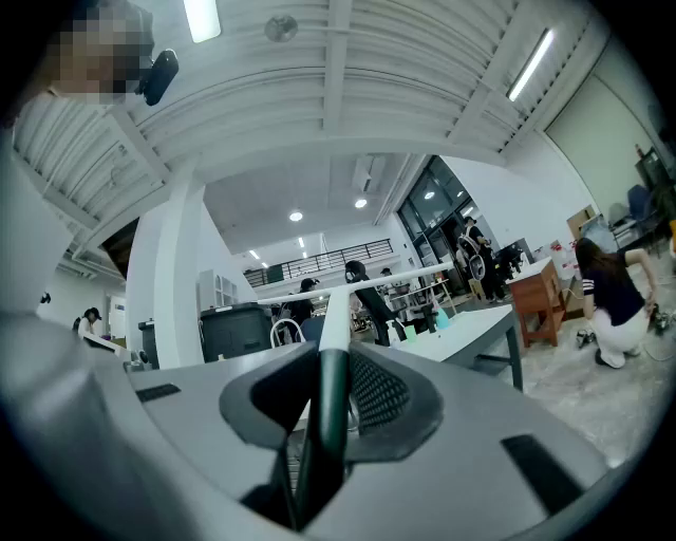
[request] Need depth of the handle at (329, 366) from the camera. Report lengths in m. Number only.
[reply] 0.10
[request] closer one? pixel (368, 190) / pixel (450, 168)
[reply] pixel (450, 168)
[request] Compute the depth of pixel (433, 176) in camera coordinates. Report lengths in m. Number only.
[reply] 4.15
[request] Would you say pixel (324, 135) lies more than 2 meters from where the camera is? Return a boolean.
[reply] False
[request] Estimate the depth separation of pixel (314, 257) relative to pixel (417, 132). Report lengths in m. Number only.
[reply] 5.00
